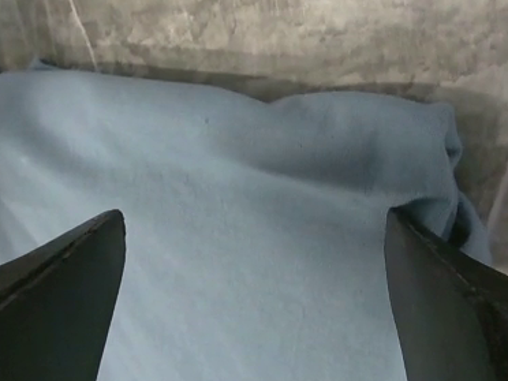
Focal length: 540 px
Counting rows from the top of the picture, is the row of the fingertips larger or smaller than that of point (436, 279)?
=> The row number is smaller for the fingertips.
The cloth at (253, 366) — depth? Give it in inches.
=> Depth: 7.7 in.
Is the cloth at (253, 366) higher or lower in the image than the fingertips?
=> In the image, the cloth at (253, 366) appears lower than the fingertips.
